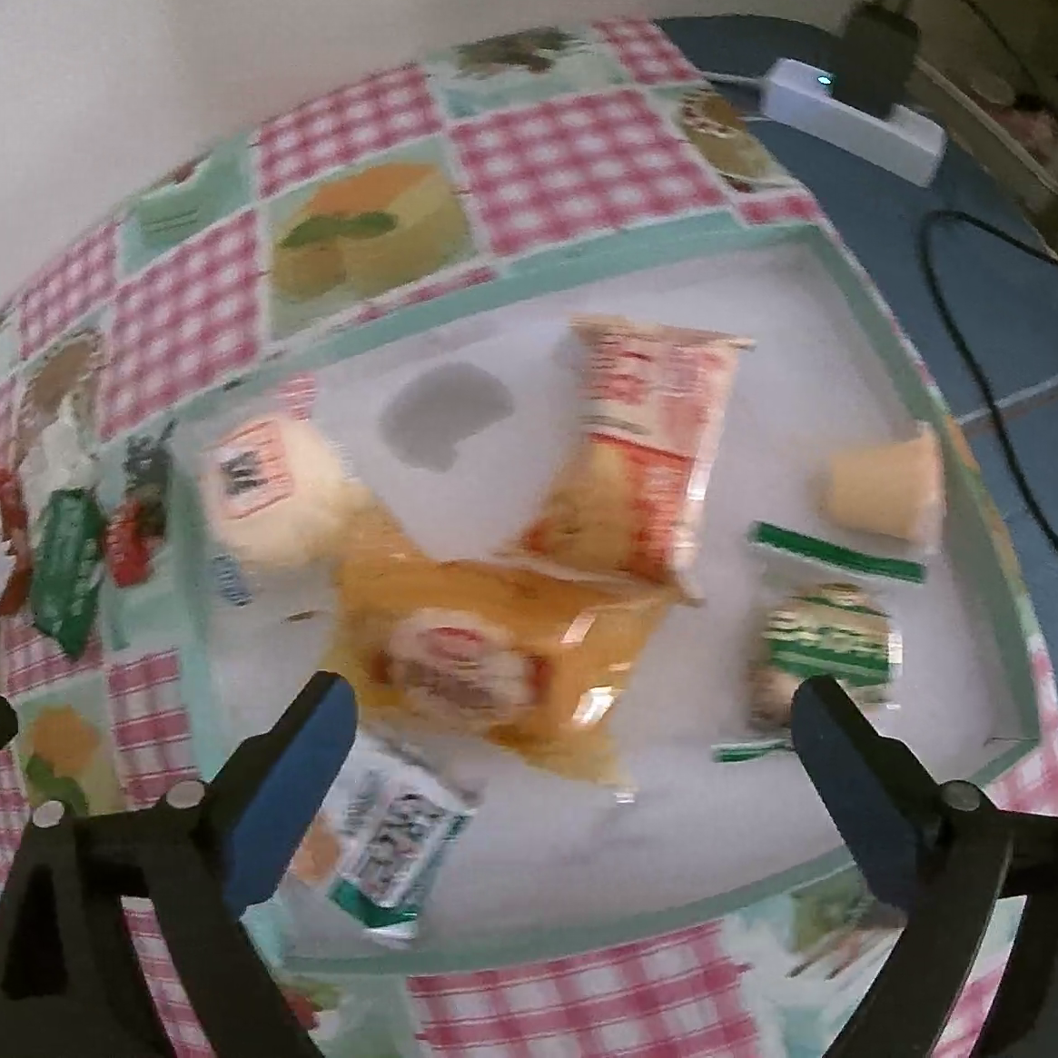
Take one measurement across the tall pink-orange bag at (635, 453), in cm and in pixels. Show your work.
Real size ~ 8.3 cm
Opposite edges: (603, 574), (669, 326)
Size in pixels = sqrt((669 - 603)**2 + (574 - 326)**2) = 257 px
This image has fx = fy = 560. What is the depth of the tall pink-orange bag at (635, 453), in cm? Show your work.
Depth = focal length * real size / size in pixels = 560 * 8.3 / 257 = 18.1 cm
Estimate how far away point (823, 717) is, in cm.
8.8
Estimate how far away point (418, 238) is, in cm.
24.8
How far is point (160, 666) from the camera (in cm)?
19.7
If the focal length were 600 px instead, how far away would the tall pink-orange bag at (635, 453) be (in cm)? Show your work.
Depth = focal length * real size / size in pixels = 600 * 8.3 / 257 = 19.4 cm
